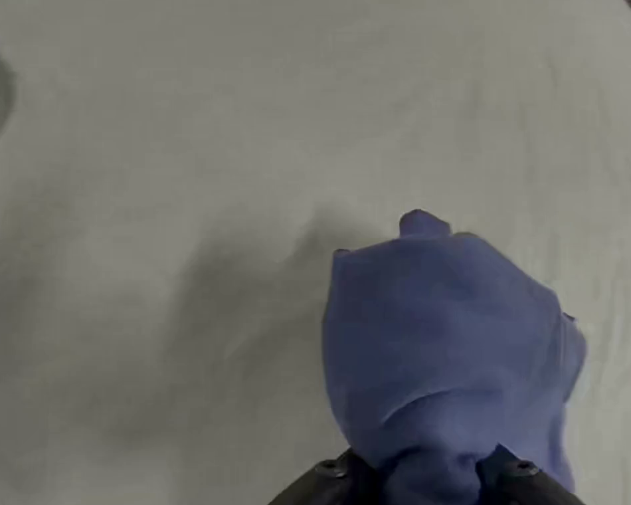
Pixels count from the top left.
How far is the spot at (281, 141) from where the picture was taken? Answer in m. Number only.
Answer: 0.210
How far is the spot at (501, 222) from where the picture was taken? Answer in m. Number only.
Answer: 0.242
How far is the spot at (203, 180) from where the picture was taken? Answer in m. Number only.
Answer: 0.194
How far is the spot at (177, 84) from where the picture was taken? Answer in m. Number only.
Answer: 0.199
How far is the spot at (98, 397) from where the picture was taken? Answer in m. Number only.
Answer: 0.159
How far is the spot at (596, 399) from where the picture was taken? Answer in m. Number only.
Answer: 0.249
